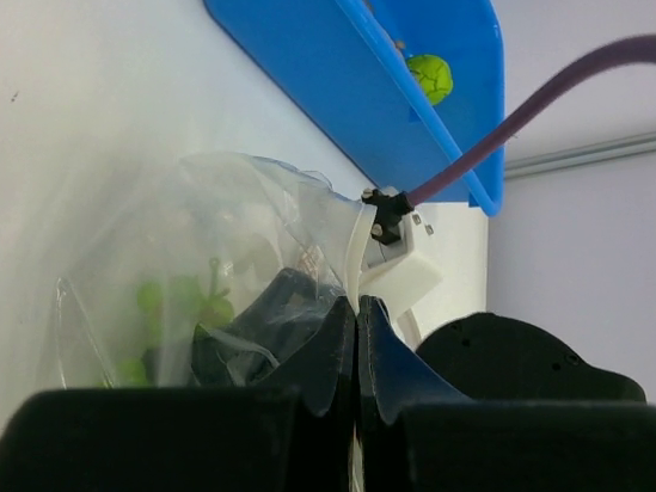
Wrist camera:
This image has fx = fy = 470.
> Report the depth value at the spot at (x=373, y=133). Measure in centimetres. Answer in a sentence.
Measured from the camera, the spot at (x=373, y=133) is 44.5 cm away.
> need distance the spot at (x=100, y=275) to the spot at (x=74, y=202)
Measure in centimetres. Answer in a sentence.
A string stretched from the spot at (x=100, y=275) to the spot at (x=74, y=202) would measure 4.4 cm.
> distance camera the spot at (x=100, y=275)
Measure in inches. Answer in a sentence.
From where the picture was taken, the spot at (x=100, y=275) is about 10.9 in away.
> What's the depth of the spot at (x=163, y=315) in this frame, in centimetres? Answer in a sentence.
Relative to the camera, the spot at (x=163, y=315) sits at a depth of 29.5 cm.
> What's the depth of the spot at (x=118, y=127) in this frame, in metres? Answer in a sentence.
Measured from the camera, the spot at (x=118, y=127) is 0.297 m away.
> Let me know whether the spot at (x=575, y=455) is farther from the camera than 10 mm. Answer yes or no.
Yes
